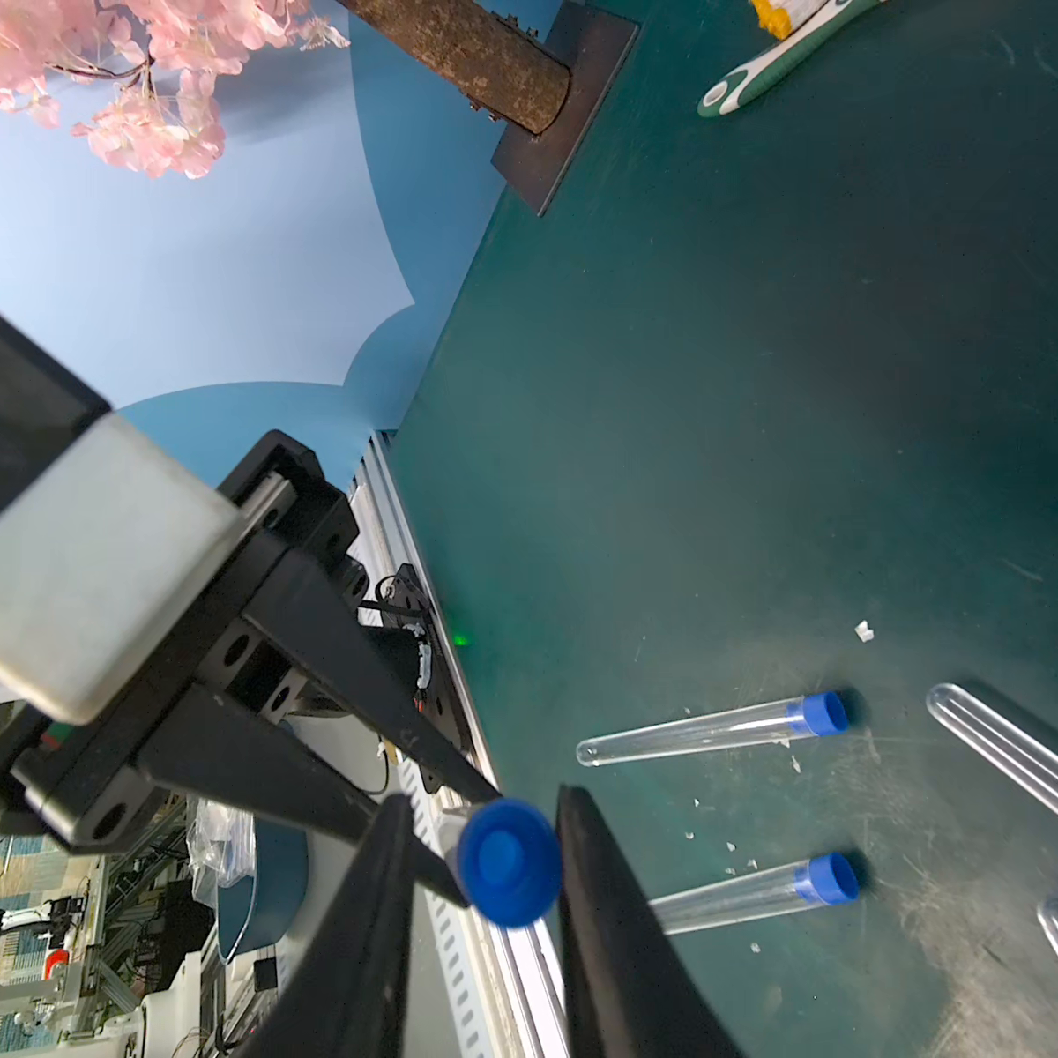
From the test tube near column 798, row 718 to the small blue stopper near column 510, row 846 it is 22.7 cm.
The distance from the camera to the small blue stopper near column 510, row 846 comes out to 8.6 cm.
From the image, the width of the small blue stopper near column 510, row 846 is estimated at 1.5 cm.
